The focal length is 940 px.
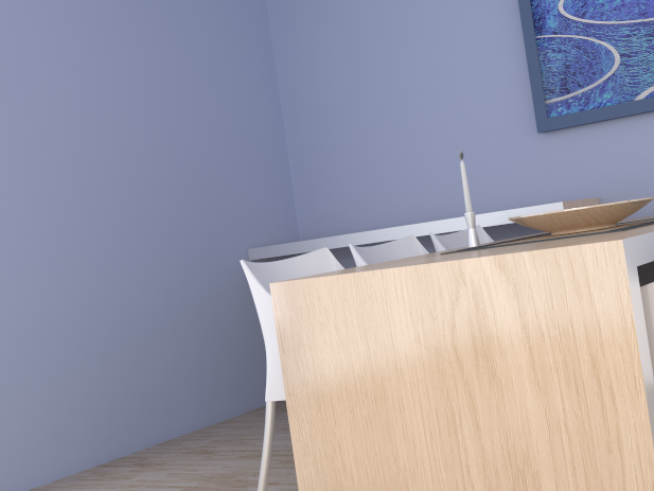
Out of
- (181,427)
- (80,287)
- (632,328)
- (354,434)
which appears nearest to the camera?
(632,328)

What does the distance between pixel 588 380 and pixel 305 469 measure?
0.87m

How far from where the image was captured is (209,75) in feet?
16.5

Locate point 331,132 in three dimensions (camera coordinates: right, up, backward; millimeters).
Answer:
(25, 640, -5297)

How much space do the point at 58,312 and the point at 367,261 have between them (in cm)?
145

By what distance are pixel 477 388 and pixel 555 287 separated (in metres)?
0.32

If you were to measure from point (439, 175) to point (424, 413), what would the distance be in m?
2.71

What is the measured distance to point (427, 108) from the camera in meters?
4.91

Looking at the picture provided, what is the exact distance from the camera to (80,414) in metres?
4.15

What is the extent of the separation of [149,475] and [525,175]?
2246 millimetres

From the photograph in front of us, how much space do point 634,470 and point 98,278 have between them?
2.86 metres

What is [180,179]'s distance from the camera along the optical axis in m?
4.78

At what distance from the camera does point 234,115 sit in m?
5.16

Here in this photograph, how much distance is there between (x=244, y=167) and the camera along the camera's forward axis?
204 inches

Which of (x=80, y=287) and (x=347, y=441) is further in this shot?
(x=80, y=287)

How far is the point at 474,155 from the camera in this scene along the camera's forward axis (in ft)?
15.7

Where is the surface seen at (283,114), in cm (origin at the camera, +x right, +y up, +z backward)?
(-25, 77, -548)

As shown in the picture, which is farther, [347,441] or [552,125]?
[552,125]

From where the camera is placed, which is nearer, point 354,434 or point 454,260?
point 454,260

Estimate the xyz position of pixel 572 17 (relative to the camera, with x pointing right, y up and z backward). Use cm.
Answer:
(116, 108, -433)

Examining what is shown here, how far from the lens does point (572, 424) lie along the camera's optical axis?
211cm

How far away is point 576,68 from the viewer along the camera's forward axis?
4344 millimetres

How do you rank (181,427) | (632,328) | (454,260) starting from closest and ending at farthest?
(632,328) < (454,260) < (181,427)
